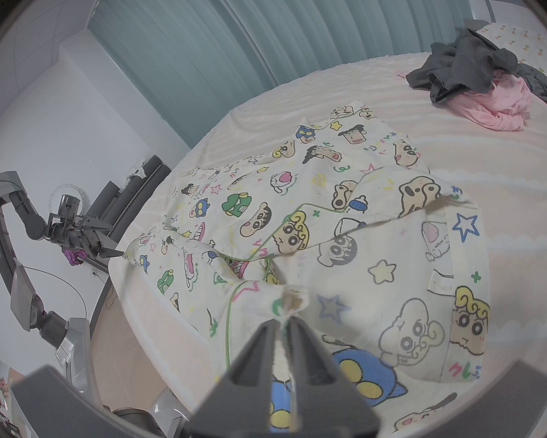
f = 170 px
Input: Taking depth into account, what's the distance between the point at (170, 233) and the point at (275, 187)? Report lengths in m. Tell me briefly.
Output: 0.221 meters or so.
Input: Give me the depth of the point at (388, 229). Report lengths in m. Tell me briefly.
Output: Somewhere near 0.135 meters.
Input: Can you tell how far the point at (128, 179) is from the camera? Report lengths in m. Tell me briefly.
Output: 1.759 meters.
Input: How far away from the viewer does the point at (218, 149) sit? Report lengths in m. Tell me briefly.
Output: Roughly 0.606 meters.
